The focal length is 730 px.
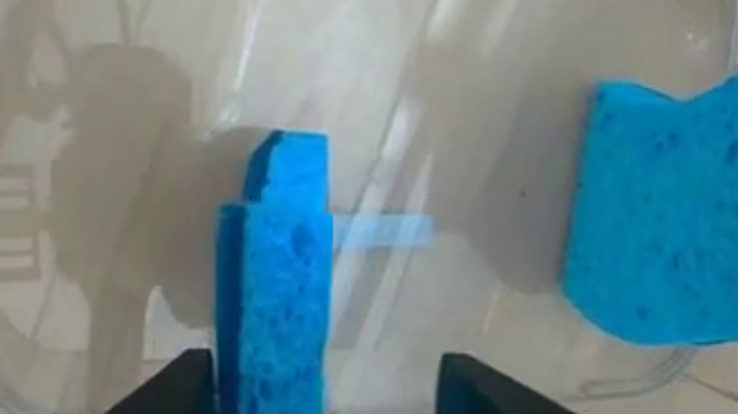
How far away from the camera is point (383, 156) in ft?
0.692

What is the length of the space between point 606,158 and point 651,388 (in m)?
0.083

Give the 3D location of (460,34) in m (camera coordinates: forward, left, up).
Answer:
(0.214, -0.024, 0.047)

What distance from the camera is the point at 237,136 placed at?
0.197 meters

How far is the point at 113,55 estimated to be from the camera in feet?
0.606

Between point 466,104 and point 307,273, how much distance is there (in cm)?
12.4

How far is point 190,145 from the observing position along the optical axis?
7.60 inches

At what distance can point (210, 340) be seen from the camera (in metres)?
0.200

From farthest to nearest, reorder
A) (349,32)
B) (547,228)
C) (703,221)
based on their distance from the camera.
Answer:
(547,228)
(349,32)
(703,221)

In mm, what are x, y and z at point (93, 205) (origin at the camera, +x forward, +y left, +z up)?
(186, 73, 1)

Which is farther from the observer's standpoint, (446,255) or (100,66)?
(446,255)

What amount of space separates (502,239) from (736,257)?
67 mm

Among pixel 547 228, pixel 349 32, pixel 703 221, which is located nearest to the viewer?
pixel 703 221

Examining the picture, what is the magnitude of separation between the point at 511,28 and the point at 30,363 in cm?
16.4

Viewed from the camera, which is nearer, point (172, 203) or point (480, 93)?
point (172, 203)

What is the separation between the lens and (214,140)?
0.640 feet

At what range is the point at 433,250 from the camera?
0.717 feet

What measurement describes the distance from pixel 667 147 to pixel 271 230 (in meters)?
0.128

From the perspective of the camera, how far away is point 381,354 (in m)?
0.217

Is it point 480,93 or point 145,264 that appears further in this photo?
point 480,93

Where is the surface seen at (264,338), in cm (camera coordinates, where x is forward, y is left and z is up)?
(10.1, 1.5, -1.9)

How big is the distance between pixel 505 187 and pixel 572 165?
0.022 meters

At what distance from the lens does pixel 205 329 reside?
7.85 inches
